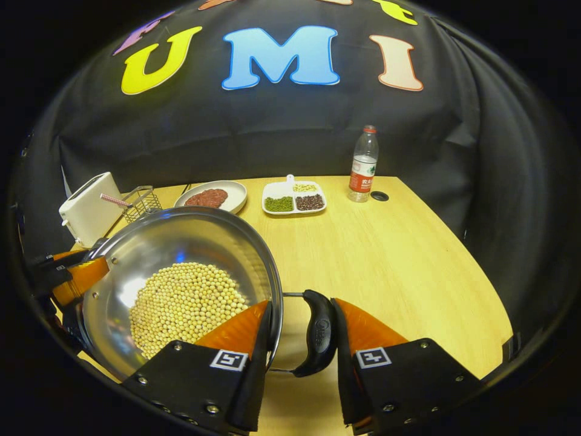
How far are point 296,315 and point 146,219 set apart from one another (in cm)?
26.0

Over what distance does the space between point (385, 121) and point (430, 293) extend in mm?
560

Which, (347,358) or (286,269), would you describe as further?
(286,269)

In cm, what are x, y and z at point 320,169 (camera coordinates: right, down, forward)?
(9.7, -17.9, 61.6)

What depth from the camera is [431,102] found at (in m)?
0.416

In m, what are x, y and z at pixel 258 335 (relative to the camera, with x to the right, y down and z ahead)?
(-0.018, 0.073, 0.089)

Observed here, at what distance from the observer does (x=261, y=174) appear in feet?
2.048

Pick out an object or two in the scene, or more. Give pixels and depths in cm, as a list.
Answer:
- wooden table (393, 254): 33.6 cm

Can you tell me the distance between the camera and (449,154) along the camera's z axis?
0.499m

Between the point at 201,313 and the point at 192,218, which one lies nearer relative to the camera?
the point at 201,313

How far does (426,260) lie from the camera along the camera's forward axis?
0.312 metres

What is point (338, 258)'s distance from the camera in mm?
342

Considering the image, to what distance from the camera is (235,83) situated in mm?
424

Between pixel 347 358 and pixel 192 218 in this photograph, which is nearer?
pixel 347 358

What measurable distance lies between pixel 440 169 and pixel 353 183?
414 millimetres

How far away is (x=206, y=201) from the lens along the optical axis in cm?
47.3

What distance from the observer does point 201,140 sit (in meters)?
0.533

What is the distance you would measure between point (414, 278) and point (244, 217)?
397 millimetres
